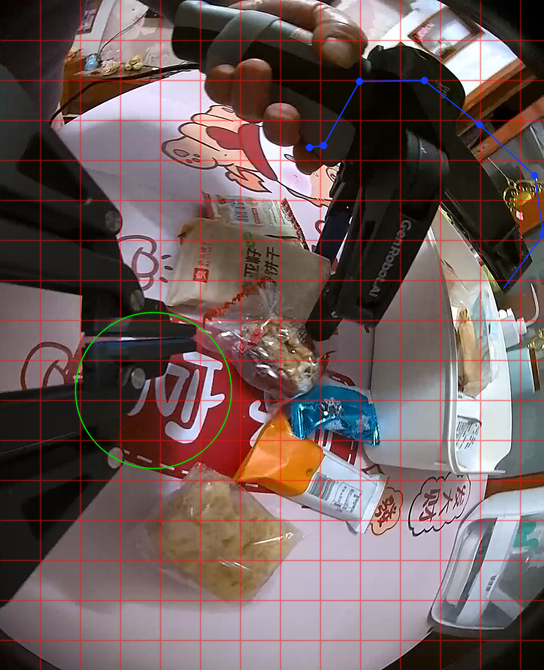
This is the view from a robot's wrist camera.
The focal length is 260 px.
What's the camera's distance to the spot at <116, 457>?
From the viewpoint of this photo, the spot at <116, 457> is 65 millimetres away.

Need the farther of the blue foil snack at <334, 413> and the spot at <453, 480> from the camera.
Comparing how far the blue foil snack at <334, 413> and the spot at <453, 480> are from the camera, the farther is the spot at <453, 480>.

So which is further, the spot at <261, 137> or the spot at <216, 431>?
Of the spot at <261, 137> and the spot at <216, 431>, the one sitting further away is the spot at <261, 137>.

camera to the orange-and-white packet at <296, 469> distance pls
The orange-and-white packet at <296, 469> sits 136 millimetres from the camera.

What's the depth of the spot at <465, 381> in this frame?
Measured from the camera, the spot at <465, 381> is 217 millimetres away.

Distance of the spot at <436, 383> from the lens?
The distance between the lens and the spot at <436, 383> is 135 millimetres.

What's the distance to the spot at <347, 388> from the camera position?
The spot at <347, 388> is at a depth of 167 millimetres.

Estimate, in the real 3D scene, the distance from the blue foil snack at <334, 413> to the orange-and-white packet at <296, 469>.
Measured in 3D, the distance from the blue foil snack at <334, 413> to the orange-and-white packet at <296, 469> is 43 millimetres.

